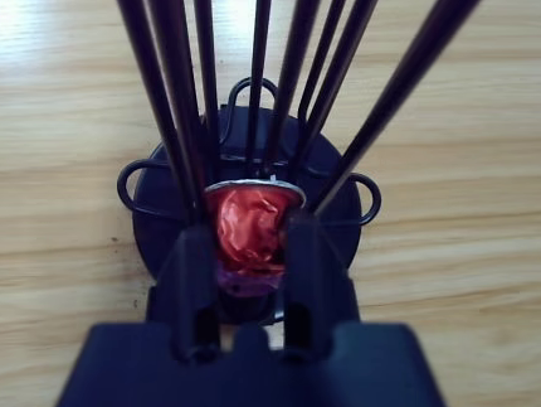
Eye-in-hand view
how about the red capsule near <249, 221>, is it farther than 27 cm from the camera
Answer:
no
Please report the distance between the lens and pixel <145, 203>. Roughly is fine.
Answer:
From the viewpoint of this photo, pixel <145, 203> is 17 cm away.
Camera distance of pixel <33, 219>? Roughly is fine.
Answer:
Pixel <33, 219> has a depth from the camera of 17 cm.
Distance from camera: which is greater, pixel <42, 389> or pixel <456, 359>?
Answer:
Comparing how far pixel <42, 389> and pixel <456, 359> are from the camera, the farther is pixel <456, 359>.
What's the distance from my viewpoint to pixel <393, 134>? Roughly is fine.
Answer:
From the lens, pixel <393, 134> is about 22 cm away.
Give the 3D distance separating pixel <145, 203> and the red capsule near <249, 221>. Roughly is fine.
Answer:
Measured point to point, pixel <145, 203> and the red capsule near <249, 221> are 8 cm apart.
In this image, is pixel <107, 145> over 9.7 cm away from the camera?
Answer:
yes
